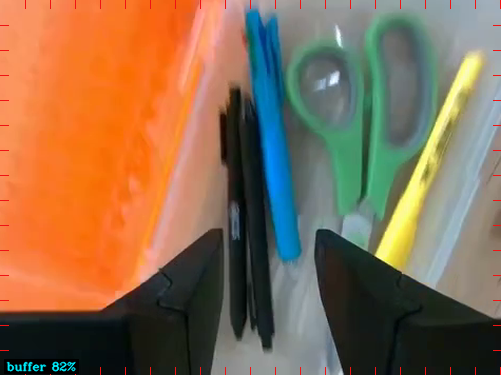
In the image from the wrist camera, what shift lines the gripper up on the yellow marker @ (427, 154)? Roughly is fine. right: 8 cm / up: 1 cm
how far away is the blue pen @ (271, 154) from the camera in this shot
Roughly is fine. 18 cm
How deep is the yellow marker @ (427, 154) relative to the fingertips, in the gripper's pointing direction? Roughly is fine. 8 cm
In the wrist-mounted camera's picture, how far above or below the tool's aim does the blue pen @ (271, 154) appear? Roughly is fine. up: 1 cm
